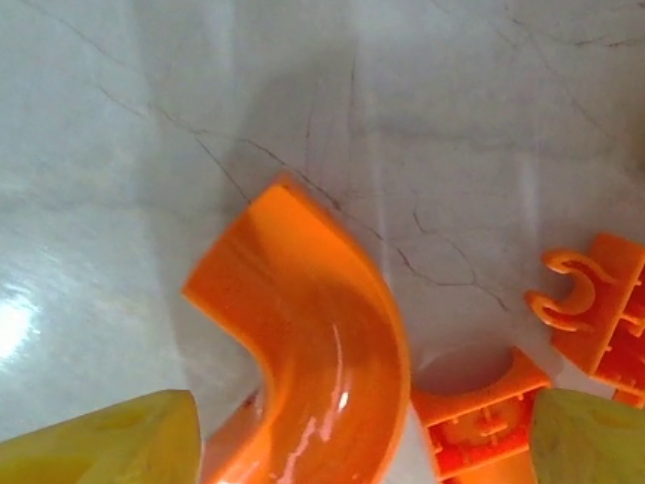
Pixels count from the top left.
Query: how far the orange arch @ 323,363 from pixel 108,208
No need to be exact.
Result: roughly 6cm
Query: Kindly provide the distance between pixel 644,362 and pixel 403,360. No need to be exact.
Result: Straight line: 6cm.
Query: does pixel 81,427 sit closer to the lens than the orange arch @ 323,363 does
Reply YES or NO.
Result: YES
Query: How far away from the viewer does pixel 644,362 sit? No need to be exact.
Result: Its depth is about 13cm.
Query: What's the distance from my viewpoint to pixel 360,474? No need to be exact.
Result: 13cm.
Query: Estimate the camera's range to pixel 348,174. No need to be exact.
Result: It's 14cm away.
